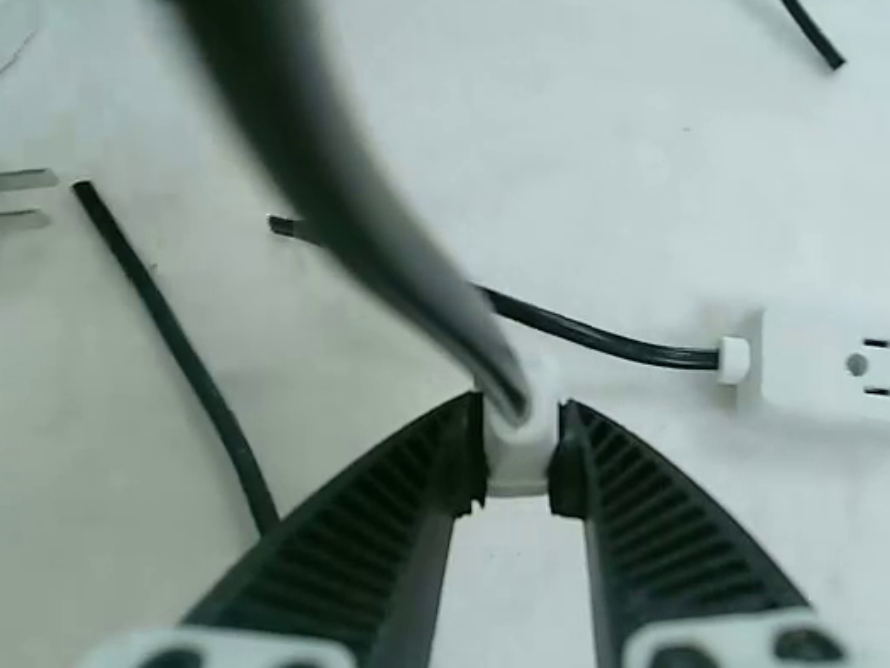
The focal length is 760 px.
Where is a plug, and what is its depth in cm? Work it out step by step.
Location: (833, 370)
Edge pixels: (838, 429), (851, 316)
Size in the image = sqrt((851 - 838)^2 + (429 - 316)^2) = 114 px
True size: about 2.8 cm
Distance from the camera = focal length * true size / size in the image = 760 * 2.8 / 114 = 18.7 cm
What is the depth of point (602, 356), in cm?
20.2
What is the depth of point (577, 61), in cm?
22.7
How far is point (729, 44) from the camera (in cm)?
23.1
